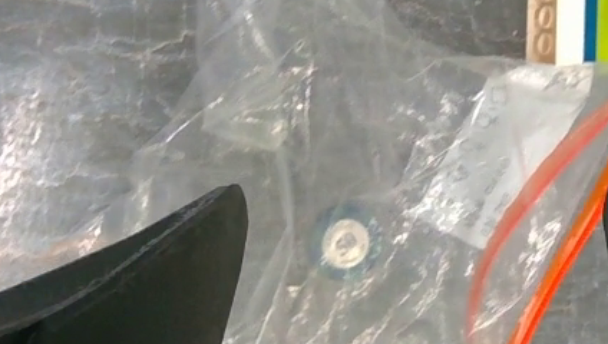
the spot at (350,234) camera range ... 33.5 cm
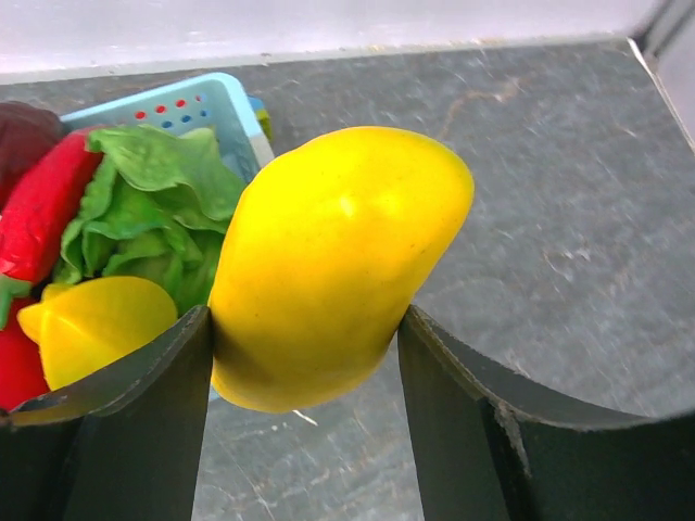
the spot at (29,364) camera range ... 20.4 cm
